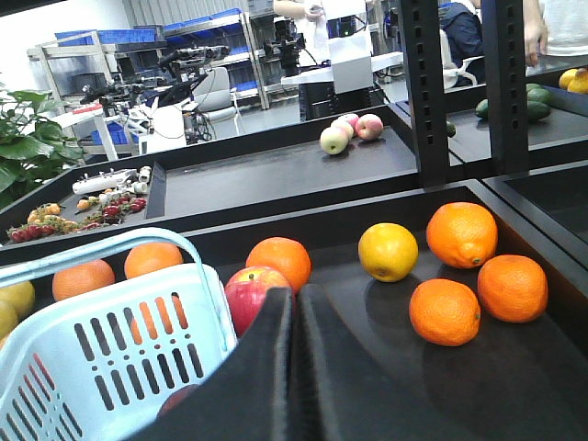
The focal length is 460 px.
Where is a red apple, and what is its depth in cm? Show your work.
Pixel: (333, 141)
Endpoints: (321, 134), (345, 146)
Size in the image = √((345 - 321)² + (146 - 134)²) = 27 px
Real size ≈ 8.0 cm
Depth = focal length × real size / size in the image = 460 × 8.0 / 27 = 136.3 cm
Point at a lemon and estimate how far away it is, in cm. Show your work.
Pixel: (387, 247)
Endpoints: (358, 252), (418, 252)
Size in the image = 418 - 358 = 60 px
Real size ≈ 8.1 cm
Depth = focal length × real size / size in the image = 460 × 8.1 / 60 = 62.1 cm
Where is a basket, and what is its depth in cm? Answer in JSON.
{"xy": [78, 380], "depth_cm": 47.1}
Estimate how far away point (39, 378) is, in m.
0.44
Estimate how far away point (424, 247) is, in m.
0.73
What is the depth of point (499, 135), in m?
0.76
